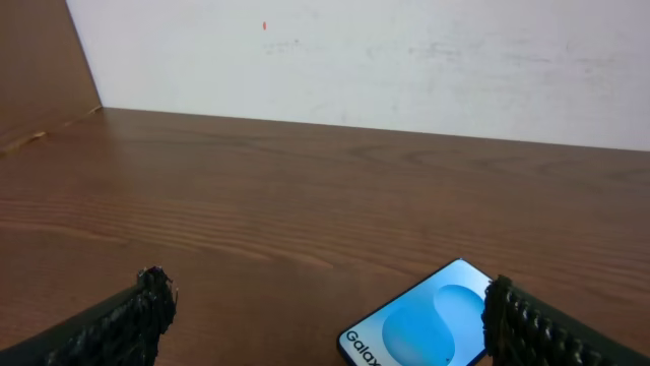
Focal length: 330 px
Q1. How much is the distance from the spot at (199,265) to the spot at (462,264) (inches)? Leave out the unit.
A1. 10.2

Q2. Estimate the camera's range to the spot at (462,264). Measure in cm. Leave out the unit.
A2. 32.3

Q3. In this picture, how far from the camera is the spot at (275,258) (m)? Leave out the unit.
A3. 0.334

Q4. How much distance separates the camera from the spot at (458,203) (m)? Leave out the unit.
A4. 0.420

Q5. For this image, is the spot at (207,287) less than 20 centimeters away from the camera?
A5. No.

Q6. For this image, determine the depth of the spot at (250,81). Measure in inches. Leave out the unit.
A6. 23.3

